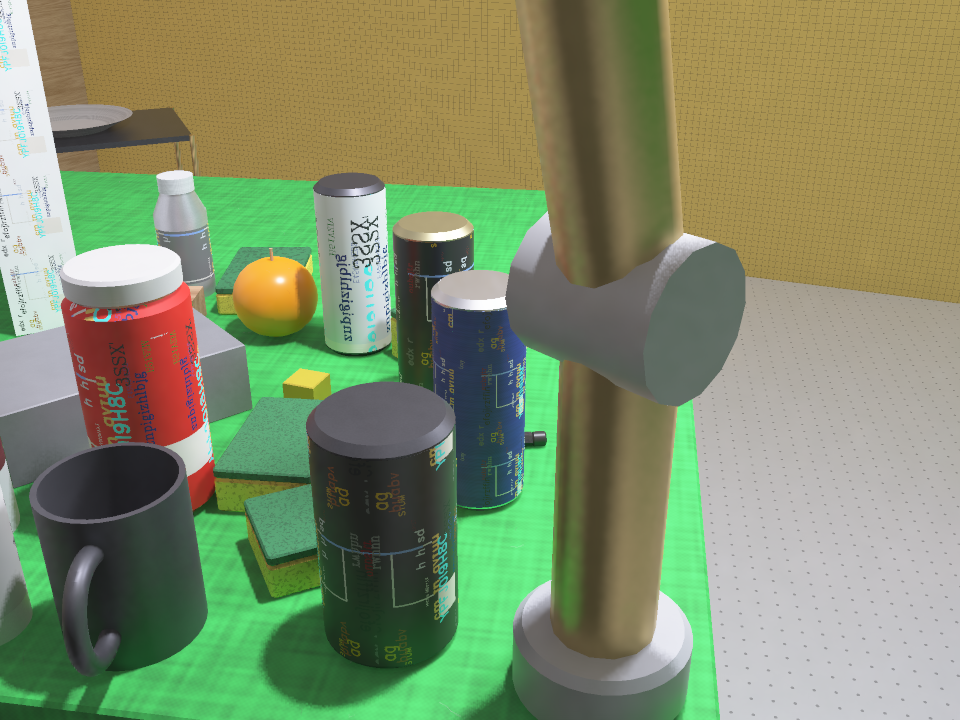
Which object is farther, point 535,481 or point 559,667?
point 535,481

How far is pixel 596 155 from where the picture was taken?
1.016 ft

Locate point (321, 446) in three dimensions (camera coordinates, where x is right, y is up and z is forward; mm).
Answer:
(-67, -37, 412)

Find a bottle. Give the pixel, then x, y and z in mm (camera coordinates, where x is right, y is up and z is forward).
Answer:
[185,228], at (-253, 113, 838)

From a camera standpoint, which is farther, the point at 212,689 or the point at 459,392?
the point at 459,392

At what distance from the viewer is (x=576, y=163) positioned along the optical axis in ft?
1.028

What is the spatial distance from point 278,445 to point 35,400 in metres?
0.152

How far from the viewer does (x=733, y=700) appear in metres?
1.666

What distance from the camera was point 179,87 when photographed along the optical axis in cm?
401.3

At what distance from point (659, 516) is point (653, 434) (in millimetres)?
42

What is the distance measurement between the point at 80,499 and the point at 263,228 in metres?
0.605

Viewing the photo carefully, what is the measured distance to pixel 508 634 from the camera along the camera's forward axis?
1.573 feet

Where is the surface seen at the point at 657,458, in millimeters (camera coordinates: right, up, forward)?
(69, -38, 377)

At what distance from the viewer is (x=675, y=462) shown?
621 mm

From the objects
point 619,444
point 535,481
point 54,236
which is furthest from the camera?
point 54,236

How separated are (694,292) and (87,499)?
12.53 inches

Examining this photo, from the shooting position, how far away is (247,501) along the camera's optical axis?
21.08 inches

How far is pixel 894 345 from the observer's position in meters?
2.941
